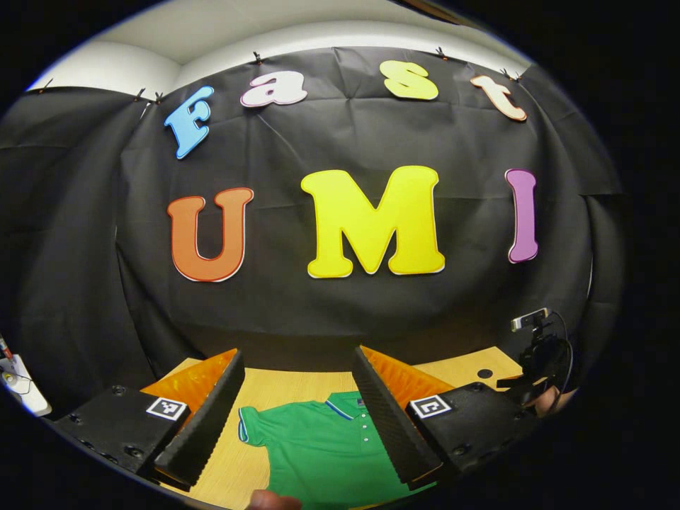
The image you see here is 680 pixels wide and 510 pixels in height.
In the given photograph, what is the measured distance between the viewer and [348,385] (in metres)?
0.534

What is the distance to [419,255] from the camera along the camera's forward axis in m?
0.543

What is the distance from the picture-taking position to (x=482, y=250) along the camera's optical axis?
1.680 feet

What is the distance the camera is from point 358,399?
17.82 inches

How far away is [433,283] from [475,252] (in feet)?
0.486

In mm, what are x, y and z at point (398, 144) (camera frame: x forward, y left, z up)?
(541, -173, 339)

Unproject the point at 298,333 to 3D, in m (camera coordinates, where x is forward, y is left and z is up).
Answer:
(0.557, 0.104, -0.238)

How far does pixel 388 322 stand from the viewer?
0.556 meters

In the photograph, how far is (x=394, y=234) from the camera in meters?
0.545

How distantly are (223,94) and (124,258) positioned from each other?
0.829 meters

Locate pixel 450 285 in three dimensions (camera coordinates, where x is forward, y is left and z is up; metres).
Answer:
(0.544, -0.294, -0.087)

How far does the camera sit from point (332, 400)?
45.4 cm

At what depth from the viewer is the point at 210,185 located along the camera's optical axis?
59.1 cm

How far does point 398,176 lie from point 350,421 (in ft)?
2.221

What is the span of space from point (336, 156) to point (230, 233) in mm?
382

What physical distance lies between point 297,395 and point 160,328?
56.0cm

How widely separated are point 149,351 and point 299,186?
0.916 m

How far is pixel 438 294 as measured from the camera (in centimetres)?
55.2
